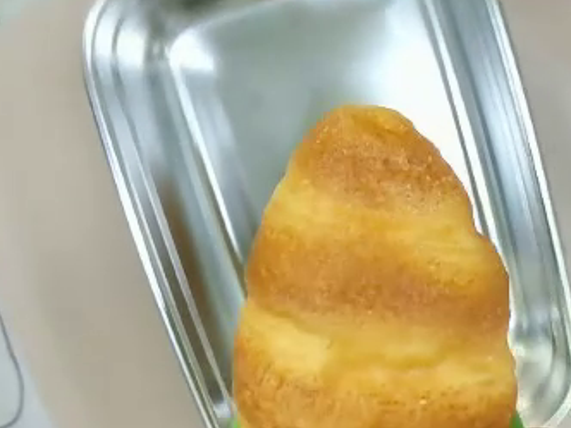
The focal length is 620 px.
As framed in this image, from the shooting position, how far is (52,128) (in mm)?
250

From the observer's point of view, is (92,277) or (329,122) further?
(92,277)

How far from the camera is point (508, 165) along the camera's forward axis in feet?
0.688

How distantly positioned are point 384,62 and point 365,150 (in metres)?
0.136

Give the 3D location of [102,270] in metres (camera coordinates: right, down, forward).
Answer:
(-0.078, 0.024, 0.259)

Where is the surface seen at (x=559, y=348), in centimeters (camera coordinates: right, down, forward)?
(9.1, 4.5, 19.1)

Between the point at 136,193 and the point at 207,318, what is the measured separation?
0.056 m

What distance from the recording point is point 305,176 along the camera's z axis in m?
0.104

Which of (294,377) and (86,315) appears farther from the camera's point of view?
(86,315)

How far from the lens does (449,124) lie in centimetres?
22.5

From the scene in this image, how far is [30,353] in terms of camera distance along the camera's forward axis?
0.894ft

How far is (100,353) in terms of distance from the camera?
0.267m

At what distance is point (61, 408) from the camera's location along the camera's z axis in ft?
0.904

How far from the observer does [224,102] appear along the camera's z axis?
23.7cm

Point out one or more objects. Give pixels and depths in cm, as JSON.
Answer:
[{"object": "bread", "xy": [374, 346], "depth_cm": 9.6}, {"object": "steel container", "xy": [294, 71], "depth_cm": 23.2}]

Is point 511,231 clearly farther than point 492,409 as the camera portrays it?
Yes

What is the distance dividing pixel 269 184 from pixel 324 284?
14.6 cm
